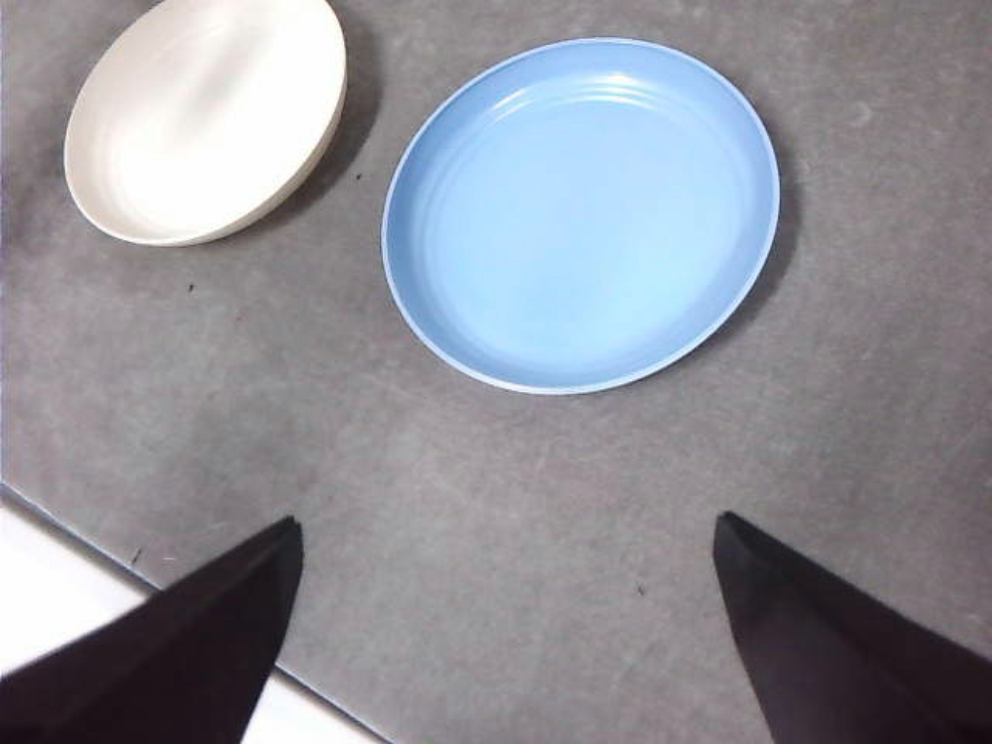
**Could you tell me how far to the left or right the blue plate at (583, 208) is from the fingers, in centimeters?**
Estimate: 4.0 centimeters right.

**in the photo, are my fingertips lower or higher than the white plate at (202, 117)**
The fingertips are lower in the photo.

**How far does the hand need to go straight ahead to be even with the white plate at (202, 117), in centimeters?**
Approximately 38.6 centimeters.

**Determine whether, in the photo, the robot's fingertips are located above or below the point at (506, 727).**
The robot's fingertips appear above the point at (506, 727) in the photo.

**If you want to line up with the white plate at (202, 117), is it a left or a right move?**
From what I can see, left.

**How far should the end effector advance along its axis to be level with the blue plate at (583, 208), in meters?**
Approx. 0.272 meters.

